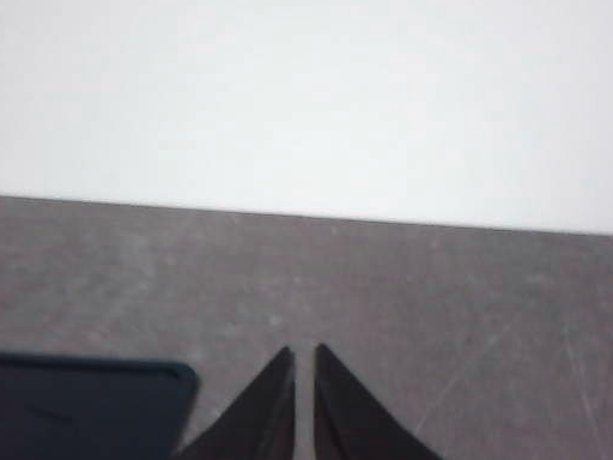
Operator: Tell me whether the surface at <478, 133> is closer to the camera than the surface at <208, 301>. (Y/N)
Robot: N
Operator: What's the depth of the surface at <207, 246> in this frame, in mm? Number only.
Robot: 676
Operator: Compared with the surface at <152, 192>, is the surface at <462, 55> closer to the camera? (Y/N)
Robot: Y
Operator: Which one is farther, camera-wise: the surface at <240, 295> or the surface at <167, 401>?
Robot: surface at <240, 295>
Operator: I'm wondering how far the surface at <478, 133> is from the surface at <207, 246>. Report lengths in mm. Number only.
Robot: 380
